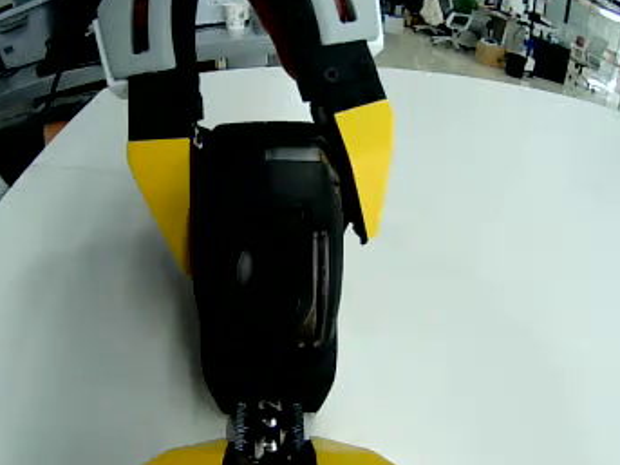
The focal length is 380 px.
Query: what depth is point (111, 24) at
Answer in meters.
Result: 0.101
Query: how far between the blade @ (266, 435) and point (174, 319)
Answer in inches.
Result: 3.0
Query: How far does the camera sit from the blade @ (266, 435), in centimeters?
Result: 10.9
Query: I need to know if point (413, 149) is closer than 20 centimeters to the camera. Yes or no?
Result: No
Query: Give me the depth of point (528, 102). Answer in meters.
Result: 0.468
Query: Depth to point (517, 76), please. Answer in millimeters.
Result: 3778
